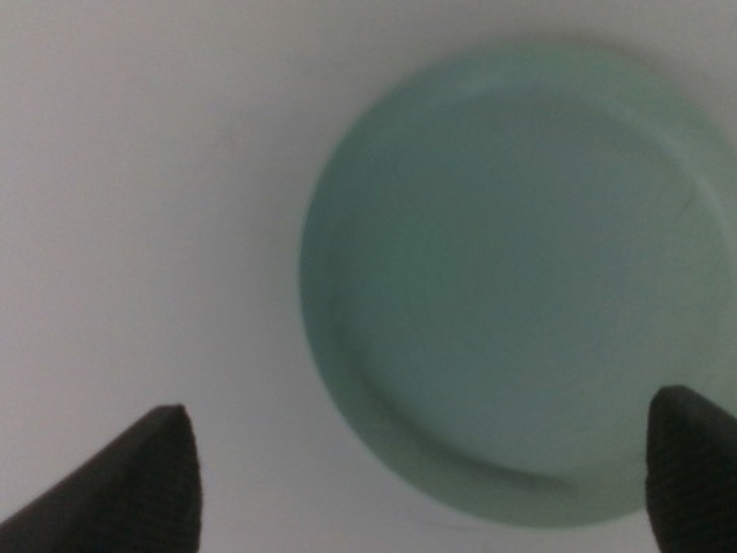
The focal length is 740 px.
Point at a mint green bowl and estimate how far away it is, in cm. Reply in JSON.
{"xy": [541, 272], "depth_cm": 29.6}
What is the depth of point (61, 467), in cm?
27.4
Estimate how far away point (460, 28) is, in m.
0.309
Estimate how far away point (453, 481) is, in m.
0.280
